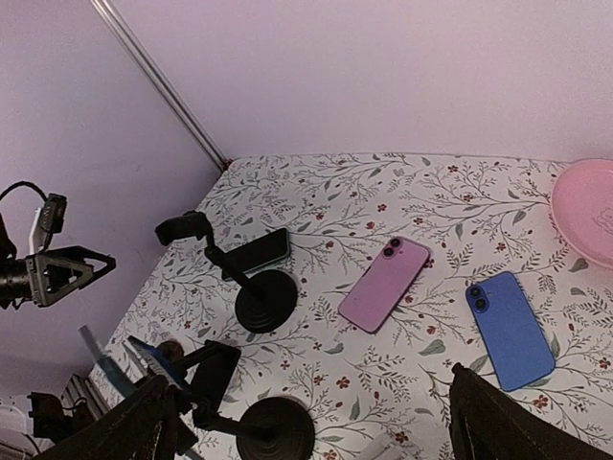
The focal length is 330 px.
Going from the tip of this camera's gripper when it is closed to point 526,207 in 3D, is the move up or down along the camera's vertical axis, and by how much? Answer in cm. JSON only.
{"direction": "up", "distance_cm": 8.3}

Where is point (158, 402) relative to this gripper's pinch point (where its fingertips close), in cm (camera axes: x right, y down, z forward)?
(-4.7, 0.1, -1.0)

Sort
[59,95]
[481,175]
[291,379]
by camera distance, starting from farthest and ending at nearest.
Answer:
[59,95] > [481,175] > [291,379]

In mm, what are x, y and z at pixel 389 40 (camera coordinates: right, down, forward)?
(124, -283, 429)

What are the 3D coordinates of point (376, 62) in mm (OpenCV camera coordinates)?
(111, -266, 472)

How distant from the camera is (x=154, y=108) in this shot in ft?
2.487

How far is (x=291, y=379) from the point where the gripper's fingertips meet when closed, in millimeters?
359

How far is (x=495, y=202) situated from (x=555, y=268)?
0.471 ft

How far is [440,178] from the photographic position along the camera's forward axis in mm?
524

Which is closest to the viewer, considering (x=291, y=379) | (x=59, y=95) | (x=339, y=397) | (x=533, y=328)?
(x=533, y=328)

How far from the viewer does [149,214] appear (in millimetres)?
793

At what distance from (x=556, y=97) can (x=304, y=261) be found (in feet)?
1.576

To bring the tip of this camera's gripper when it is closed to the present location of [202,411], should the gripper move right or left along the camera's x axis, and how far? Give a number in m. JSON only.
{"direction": "left", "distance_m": 0.102}

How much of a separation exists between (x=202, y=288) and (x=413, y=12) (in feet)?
1.977

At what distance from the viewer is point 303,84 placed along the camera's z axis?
0.585 m

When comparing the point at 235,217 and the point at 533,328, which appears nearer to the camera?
the point at 533,328

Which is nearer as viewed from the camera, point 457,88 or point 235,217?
point 457,88

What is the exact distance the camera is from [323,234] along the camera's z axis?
1.852 ft

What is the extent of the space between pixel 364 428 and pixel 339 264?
0.824ft

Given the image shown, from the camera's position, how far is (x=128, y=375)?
54.8 cm

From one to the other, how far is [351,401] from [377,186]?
0.369 m

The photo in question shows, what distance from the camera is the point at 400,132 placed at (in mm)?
570

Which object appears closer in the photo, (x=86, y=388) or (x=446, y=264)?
(x=446, y=264)

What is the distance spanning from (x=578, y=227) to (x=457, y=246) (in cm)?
18.5

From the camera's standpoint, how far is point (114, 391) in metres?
0.536

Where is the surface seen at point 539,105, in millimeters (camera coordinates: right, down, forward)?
(346, -182, 379)

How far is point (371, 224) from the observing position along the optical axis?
53.0cm
